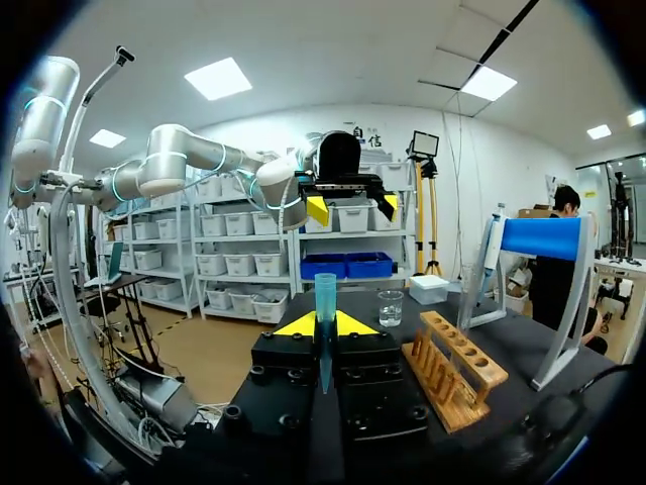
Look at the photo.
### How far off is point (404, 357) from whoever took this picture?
About 35.6 centimeters from the camera.

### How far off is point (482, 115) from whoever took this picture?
About 219.4 centimeters from the camera.

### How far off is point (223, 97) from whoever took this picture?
About 197.8 centimeters from the camera.

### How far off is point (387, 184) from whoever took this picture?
About 192.8 centimeters from the camera.

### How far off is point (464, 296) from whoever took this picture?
About 23.6 centimeters from the camera.

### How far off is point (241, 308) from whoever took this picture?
About 202.2 centimeters from the camera.

